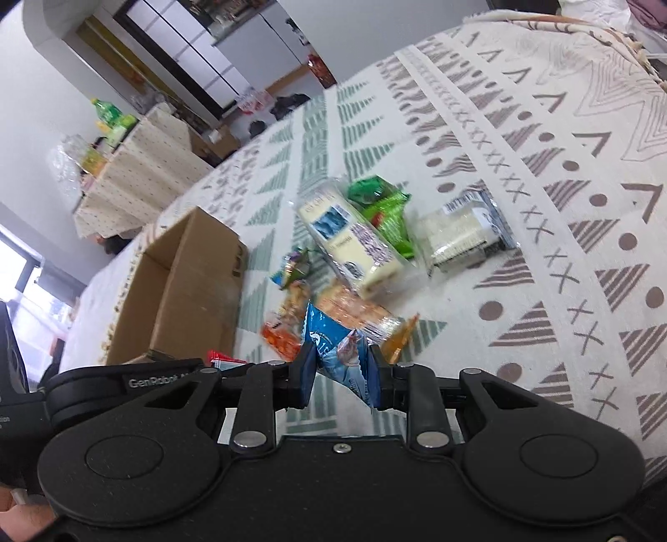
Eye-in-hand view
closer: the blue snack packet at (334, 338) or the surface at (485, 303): blue snack packet at (334, 338)
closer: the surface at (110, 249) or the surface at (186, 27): surface at (110, 249)
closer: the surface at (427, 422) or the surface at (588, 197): surface at (427, 422)
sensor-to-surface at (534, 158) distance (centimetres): 23.5
